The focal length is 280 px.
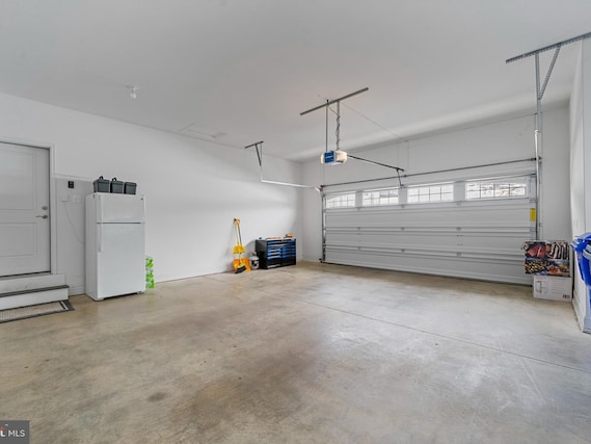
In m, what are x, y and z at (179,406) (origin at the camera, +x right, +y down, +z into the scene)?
(-0.76, 1.20, 1.83)

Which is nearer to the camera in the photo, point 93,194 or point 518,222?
point 93,194

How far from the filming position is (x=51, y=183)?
4371 mm

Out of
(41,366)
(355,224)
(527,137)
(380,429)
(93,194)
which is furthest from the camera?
(355,224)

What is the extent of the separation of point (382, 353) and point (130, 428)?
199cm

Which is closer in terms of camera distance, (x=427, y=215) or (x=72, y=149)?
(x=72, y=149)

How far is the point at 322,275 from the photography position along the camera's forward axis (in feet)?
20.9

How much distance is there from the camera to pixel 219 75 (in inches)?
140

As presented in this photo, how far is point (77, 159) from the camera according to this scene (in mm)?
4607

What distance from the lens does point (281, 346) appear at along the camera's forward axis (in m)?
2.70

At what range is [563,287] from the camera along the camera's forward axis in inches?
165

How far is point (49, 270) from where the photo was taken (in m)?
4.41

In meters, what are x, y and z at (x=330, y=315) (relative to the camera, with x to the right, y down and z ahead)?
(0.44, 1.18, 3.57)

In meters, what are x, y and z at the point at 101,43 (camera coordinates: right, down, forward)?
(-2.00, -1.83, 2.86)

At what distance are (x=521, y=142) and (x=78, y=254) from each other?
7.97 metres

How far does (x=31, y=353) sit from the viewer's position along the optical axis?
8.28ft

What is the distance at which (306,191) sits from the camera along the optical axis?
8822 mm

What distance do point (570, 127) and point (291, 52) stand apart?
4.44 m

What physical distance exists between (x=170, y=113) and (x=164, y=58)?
1.74 meters

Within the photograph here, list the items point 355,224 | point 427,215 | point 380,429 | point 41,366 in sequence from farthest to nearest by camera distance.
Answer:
point 355,224
point 427,215
point 41,366
point 380,429

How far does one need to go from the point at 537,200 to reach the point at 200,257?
6573mm

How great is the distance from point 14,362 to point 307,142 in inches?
234
